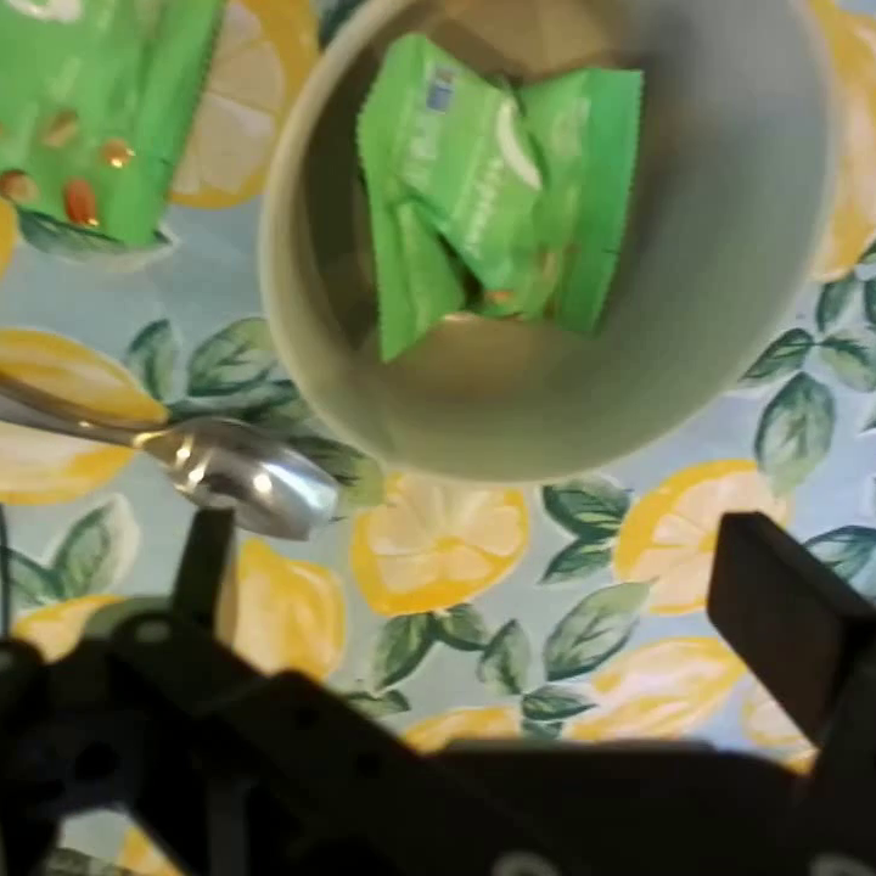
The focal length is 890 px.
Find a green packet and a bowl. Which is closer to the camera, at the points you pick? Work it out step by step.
Green packet: pixel (31, 95), depth ≈ 23.2 cm
Bowl: pixel (511, 403), depth ≈ 27.6 cm
Comparison: 23.2 < 27.6
Answer: green packet
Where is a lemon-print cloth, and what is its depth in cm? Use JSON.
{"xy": [489, 606], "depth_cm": 36.6}
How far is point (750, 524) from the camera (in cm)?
15.0
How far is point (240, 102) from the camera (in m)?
0.254
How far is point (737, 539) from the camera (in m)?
0.151
